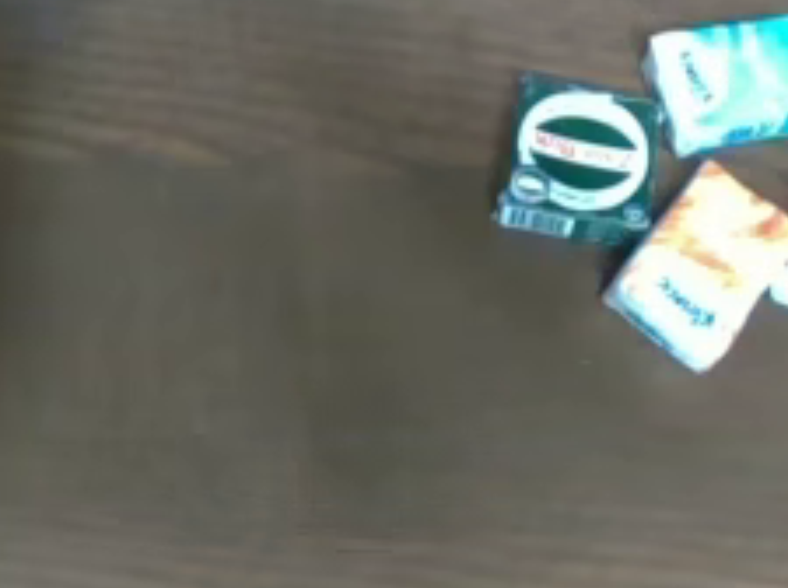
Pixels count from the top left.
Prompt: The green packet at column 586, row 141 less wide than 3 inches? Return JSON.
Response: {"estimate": true}

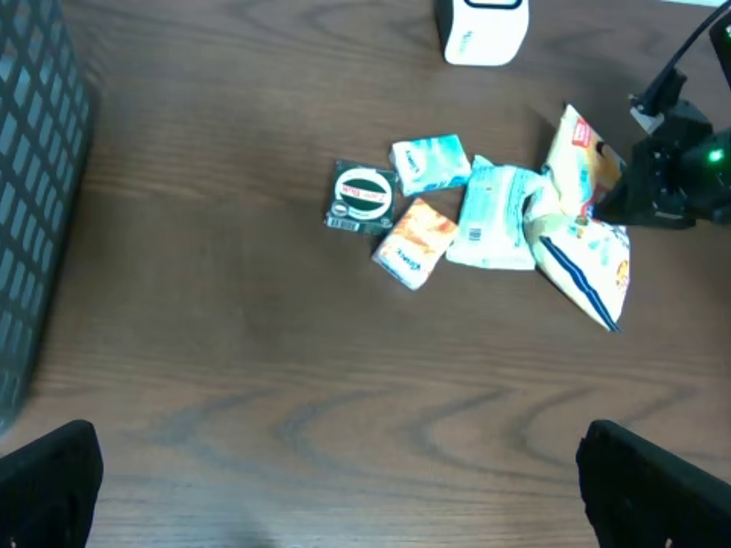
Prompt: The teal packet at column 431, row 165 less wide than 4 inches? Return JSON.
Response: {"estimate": true}

